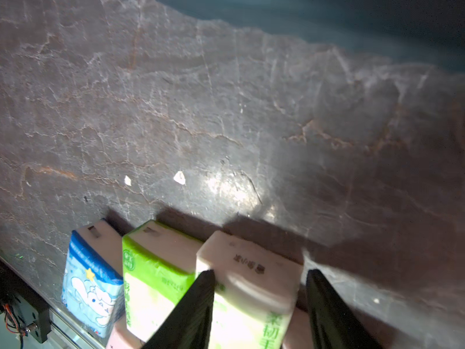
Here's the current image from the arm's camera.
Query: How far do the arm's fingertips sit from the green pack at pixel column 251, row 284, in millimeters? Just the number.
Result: 5
